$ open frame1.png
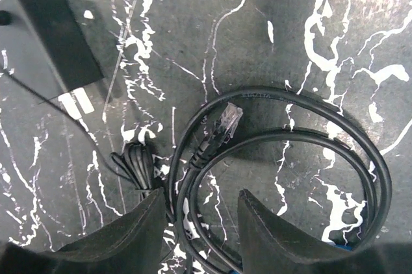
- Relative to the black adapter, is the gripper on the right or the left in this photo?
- Right
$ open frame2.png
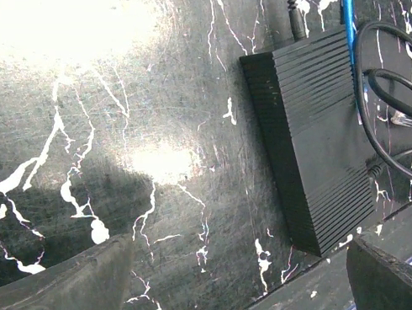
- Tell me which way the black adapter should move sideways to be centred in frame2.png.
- Left
